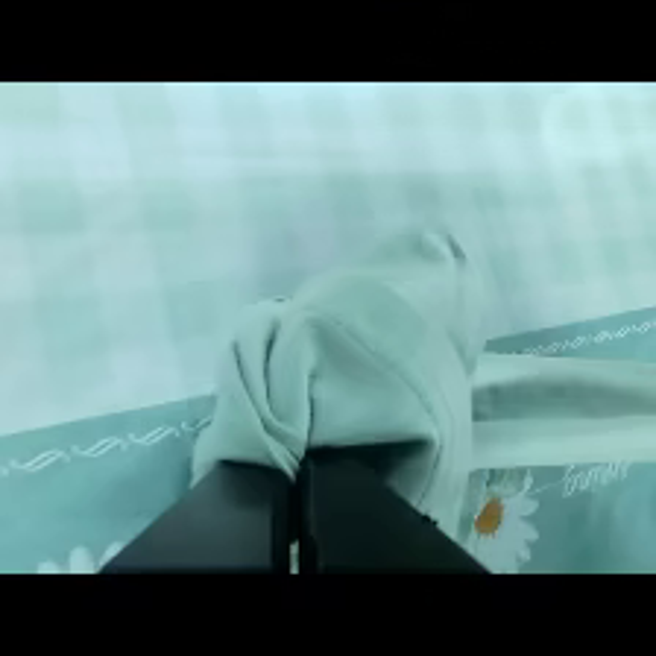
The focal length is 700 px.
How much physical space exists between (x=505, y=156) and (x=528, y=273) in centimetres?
12.0

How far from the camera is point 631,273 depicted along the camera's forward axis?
724 mm

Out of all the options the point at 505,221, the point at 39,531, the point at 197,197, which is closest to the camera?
the point at 39,531

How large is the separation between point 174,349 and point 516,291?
0.332m

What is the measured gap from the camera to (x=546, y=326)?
25.50 inches

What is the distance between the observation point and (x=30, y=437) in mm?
412

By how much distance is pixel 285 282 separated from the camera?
527 mm

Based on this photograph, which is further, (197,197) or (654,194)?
(654,194)

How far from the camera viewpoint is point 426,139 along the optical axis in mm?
639

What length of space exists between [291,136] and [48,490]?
1.082ft

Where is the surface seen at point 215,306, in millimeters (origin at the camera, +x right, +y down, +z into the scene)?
(-64, -23, 494)

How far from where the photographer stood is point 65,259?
1.489 ft

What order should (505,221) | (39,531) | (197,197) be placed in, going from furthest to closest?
(505,221)
(197,197)
(39,531)

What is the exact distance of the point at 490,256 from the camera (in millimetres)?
636

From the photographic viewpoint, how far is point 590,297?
68.5 cm

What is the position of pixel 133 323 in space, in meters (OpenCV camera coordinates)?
(-0.113, -0.010, 0.462)

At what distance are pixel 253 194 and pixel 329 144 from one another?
0.304 ft

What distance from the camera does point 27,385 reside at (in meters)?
0.420

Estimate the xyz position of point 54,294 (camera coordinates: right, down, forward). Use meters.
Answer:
(-0.159, -0.028, 0.444)

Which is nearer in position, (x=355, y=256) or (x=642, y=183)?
(x=355, y=256)

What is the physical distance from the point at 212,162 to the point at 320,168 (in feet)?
0.309

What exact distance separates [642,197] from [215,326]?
53.0cm

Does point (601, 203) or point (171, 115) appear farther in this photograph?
point (601, 203)
